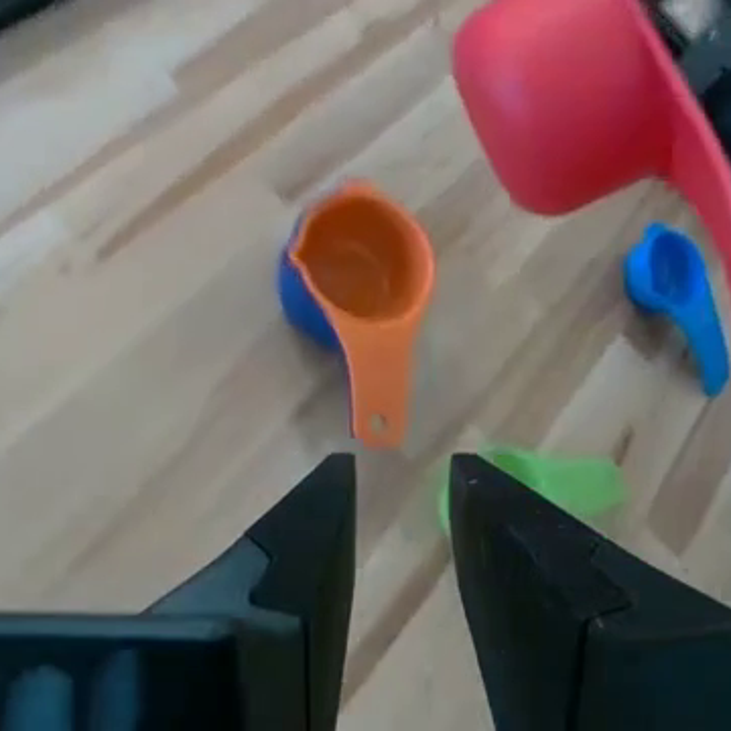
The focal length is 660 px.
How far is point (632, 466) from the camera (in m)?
0.463
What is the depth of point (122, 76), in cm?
40.2
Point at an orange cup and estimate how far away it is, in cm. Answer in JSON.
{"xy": [358, 267], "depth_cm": 40.5}
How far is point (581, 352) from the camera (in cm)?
47.3
